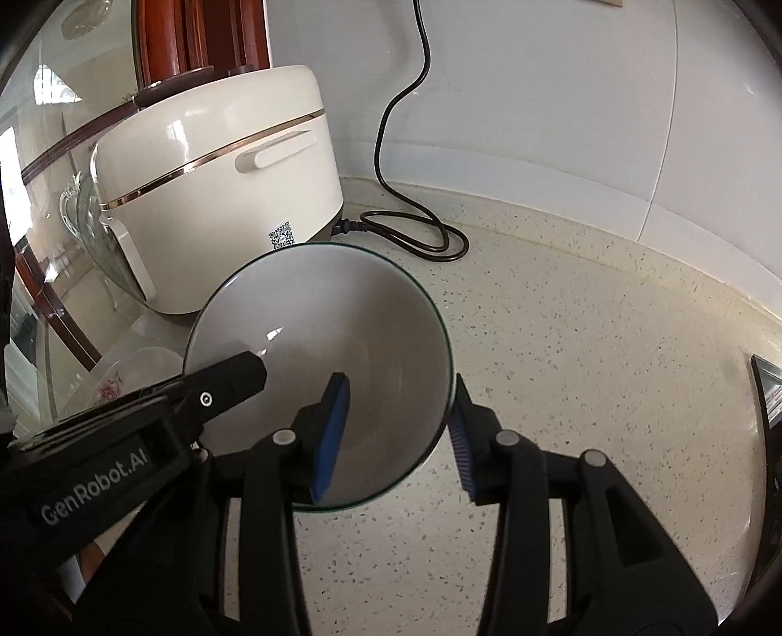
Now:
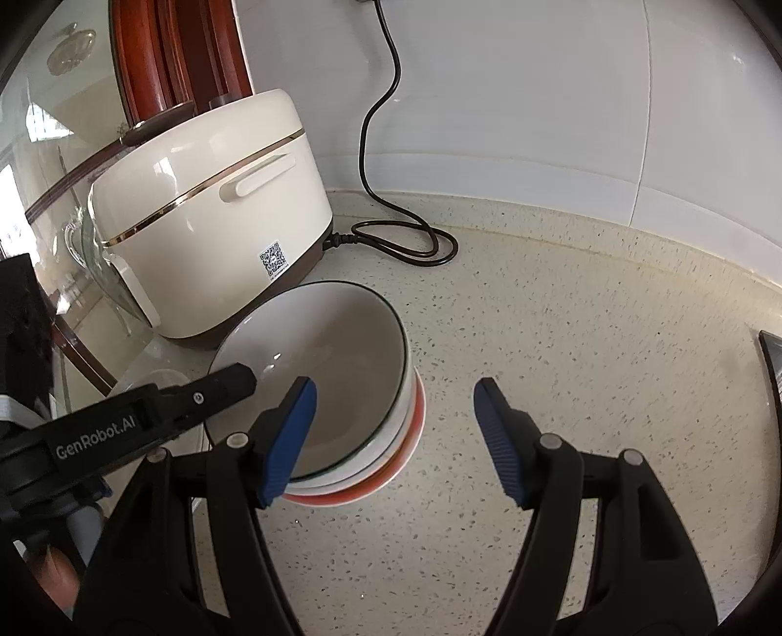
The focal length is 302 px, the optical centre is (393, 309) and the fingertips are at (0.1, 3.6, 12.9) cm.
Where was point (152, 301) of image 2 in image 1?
[149, 271]
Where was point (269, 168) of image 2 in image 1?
[290, 142]
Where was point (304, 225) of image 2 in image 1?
[316, 208]
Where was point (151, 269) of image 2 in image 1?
[151, 237]
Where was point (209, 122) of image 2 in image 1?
[228, 89]
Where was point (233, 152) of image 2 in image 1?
[249, 124]
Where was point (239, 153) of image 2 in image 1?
[256, 125]
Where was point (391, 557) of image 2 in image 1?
[398, 559]
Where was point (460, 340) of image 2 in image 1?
[471, 338]
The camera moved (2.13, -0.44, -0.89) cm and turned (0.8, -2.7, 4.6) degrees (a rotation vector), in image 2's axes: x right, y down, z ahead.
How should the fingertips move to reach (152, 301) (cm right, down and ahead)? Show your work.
Same point in image 1: (149, 271)
Lens distortion: too large to triangulate
Depth ≈ 21.2 cm
Right of the camera ≈ -22.2 cm
Down from the camera ≈ -0.8 cm
Offset = (right, down, depth) − fingertips = (-22.2, -0.8, 21.2) − (0.1, 3.6, 12.9) = (-22.3, -4.4, 8.3) cm
Between the fingers? no
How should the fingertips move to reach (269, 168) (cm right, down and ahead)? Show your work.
Same point in image 1: (290, 142)
Lens distortion: significant, but it mostly cancels in the depth
Corrected for the turn = (290, 142) rotated by (-0.8, 2.7, -4.6) degrees = (294, 158)
Parallax in x = 294 − 269 = 25 px
Pixels from centre = 294 − 393 = -99 px
Depth = (focal length × move right − pixels from centre × move ahead) ÷ parallax = (302 × 2.13 − (-99) × (-0.89)) ÷ 25 = (643.26 − 88.11) ÷ 25 = 555.15 ÷ 25 = 22.2 cm
Right of the camera ≈ -10.6 cm
Down from the camera ≈ -12.1 cm
Offset = (right, down, depth) − fingertips = (-10.6, -12.1, 22.2) − (0.1, 3.6, 12.9) = (-10.7, -15.7, 9.3) cm
Between the fingers? no
